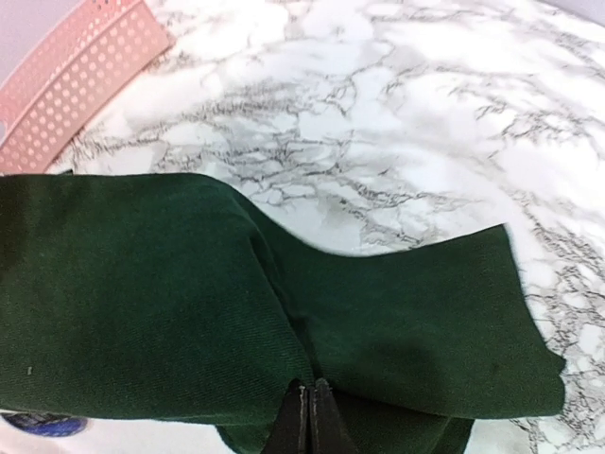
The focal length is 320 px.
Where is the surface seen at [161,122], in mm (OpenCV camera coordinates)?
(-145, -105, 296)

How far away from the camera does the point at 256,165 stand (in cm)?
25.1

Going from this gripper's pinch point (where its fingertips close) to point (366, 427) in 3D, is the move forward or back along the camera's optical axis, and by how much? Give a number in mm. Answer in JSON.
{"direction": "back", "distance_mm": 29}

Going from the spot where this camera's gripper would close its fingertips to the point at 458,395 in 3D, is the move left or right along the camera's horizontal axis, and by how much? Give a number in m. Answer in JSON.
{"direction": "right", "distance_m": 0.085}

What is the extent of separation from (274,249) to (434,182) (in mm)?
121

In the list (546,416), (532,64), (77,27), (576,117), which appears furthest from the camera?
(77,27)

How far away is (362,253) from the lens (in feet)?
0.690

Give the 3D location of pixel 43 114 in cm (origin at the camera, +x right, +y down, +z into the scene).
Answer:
(-30.7, -13.0, 27.8)

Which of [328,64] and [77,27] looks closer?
[328,64]

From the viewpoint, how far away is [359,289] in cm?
19.7

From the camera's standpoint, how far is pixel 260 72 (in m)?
0.285

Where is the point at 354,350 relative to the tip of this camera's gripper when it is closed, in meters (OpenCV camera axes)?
(0.028, 0.020, 0.083)

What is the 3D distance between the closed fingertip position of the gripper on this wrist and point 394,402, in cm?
9.3

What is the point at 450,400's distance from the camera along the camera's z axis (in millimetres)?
149

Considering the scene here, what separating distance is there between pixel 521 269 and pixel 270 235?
0.175m

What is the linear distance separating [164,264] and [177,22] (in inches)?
14.64

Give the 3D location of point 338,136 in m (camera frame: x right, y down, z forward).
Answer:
(0.027, -0.069, 0.242)

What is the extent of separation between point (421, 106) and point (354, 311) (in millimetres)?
167

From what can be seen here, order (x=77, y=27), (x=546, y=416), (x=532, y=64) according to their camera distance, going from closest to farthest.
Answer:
(x=546, y=416) < (x=532, y=64) < (x=77, y=27)

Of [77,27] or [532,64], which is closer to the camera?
[532,64]

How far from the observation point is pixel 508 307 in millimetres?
171

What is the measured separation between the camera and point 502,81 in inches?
8.90

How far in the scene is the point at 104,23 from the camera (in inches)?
15.32

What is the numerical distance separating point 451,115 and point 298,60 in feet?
0.493

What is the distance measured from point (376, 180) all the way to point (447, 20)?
0.204m

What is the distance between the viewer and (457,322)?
0.569 feet
